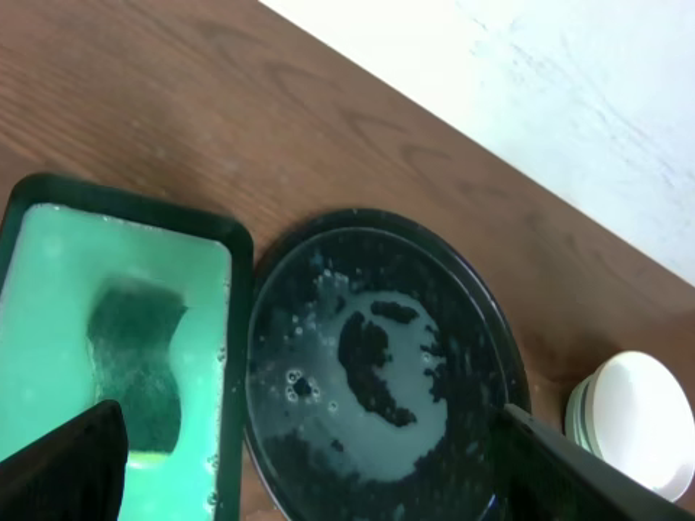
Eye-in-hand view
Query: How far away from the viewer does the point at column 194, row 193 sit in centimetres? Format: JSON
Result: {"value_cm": 43.7}
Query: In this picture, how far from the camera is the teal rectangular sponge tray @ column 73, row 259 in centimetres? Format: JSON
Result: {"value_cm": 34.8}
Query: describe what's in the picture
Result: A wrist-camera view of a wooden surface with a green tray of soapy liquid with a dark green item in it, a round dark dish with suds, and a small stack of white and pale green cups or bowls, with dark gripper fingers at the bottom.
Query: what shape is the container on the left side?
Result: rectangular with rounded corners
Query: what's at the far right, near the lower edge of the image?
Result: a stack of small cups or bowls
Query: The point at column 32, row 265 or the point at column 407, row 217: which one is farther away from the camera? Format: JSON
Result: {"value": "point at column 407, row 217"}
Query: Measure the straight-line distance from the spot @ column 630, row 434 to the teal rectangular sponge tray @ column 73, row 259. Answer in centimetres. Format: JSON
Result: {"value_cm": 69.1}
